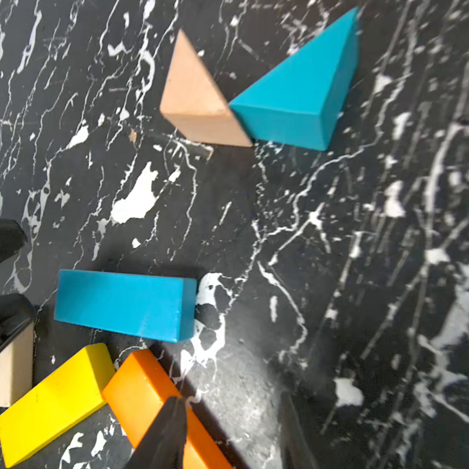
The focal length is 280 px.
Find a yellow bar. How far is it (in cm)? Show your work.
Position in the image: (65, 398)
Opposite edges: (38, 383), (72, 426)
Size in pixels = √((72 − 38)² + (426 − 383)²) = 55 px
Physical size ≈ 3.3 cm
Distance from the camera = focal length × physical size ÷ size in pixels = 280 × 3.3 ÷ 55 = 16.8 cm
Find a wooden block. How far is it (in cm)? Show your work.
Position in the image: (196, 109)
Opposite edges: (166, 118), (217, 87)
Size in pixels = √((217 − 166)² + (118 − 87)²) = 60 px
Physical size ≈ 2.9 cm
Distance from the camera = focal length × physical size ÷ size in pixels = 280 × 2.9 ÷ 60 = 13.5 cm
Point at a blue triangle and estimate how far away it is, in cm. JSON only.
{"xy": [288, 108], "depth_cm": 11.0}
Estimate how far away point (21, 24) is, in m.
0.251
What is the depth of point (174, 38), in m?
0.177
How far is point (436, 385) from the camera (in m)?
0.105
